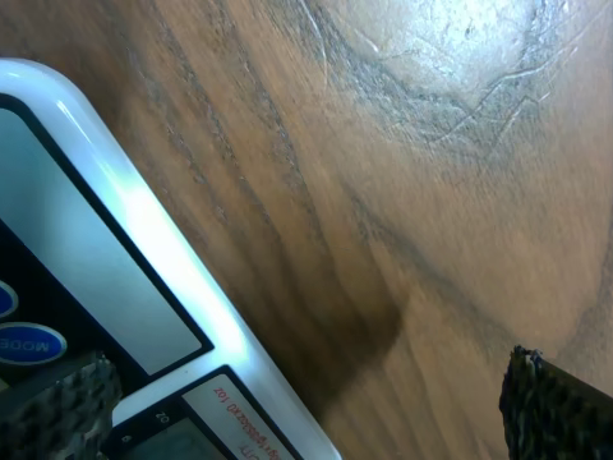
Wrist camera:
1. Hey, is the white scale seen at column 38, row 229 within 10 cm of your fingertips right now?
Yes
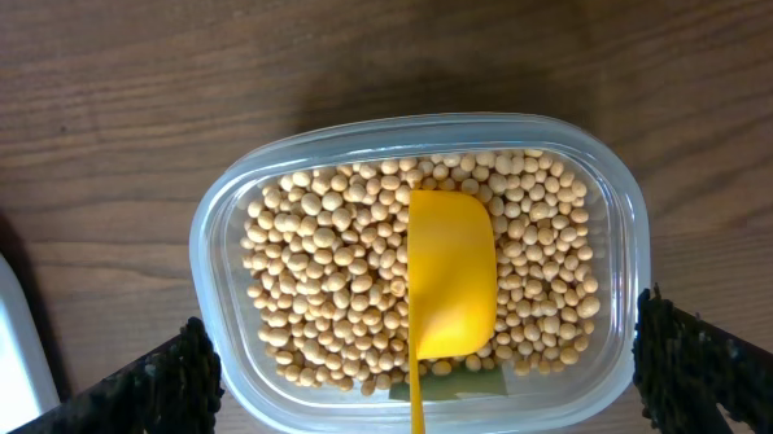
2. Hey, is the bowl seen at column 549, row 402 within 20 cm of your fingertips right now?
Yes
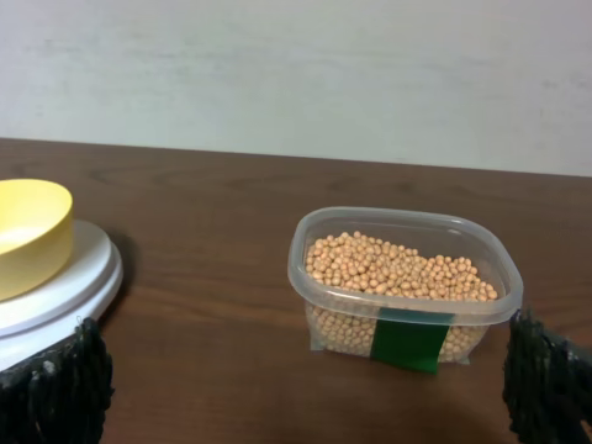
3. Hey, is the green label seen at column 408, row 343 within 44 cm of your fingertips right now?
Yes
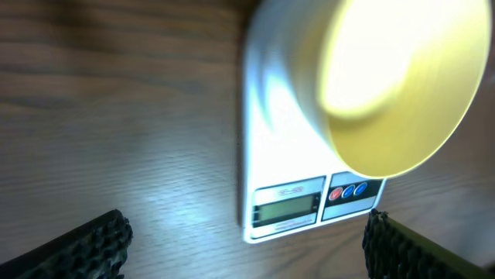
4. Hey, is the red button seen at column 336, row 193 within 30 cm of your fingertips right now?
Yes
